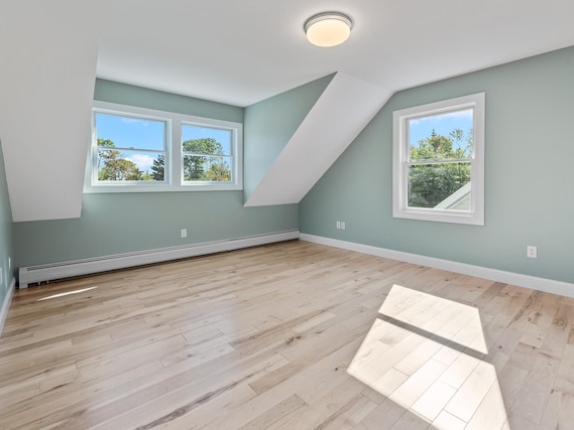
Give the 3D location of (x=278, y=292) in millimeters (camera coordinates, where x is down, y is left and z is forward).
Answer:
(792, 82, 3100)

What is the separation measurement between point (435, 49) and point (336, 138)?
71.5 inches

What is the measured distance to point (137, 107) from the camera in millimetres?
3882

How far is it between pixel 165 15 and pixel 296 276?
280 cm

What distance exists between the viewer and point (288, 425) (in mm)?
1385

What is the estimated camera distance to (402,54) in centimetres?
302

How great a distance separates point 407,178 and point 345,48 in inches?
80.3

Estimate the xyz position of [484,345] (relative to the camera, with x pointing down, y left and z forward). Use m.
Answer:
(0.89, -1.35, 2.07)

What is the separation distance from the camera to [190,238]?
4541 mm

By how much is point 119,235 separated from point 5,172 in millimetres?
1387

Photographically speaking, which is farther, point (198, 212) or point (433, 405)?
point (198, 212)

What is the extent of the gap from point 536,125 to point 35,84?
14.5 feet

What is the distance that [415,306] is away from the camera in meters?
2.72

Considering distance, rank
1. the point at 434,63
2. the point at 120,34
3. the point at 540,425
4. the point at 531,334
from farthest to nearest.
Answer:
the point at 434,63 → the point at 120,34 → the point at 531,334 → the point at 540,425

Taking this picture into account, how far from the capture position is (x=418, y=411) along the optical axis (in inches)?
58.1

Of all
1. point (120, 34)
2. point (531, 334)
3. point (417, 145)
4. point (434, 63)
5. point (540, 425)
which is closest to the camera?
point (540, 425)

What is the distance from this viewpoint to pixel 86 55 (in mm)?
2209

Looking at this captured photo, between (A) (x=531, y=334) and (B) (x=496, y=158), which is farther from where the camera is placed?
(B) (x=496, y=158)

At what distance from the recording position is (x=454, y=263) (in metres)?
3.72

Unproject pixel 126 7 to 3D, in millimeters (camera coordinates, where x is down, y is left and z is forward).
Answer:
(-1522, 1175, 2228)

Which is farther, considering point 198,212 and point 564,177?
point 198,212

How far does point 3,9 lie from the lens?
5.87ft

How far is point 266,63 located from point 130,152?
2.14 metres
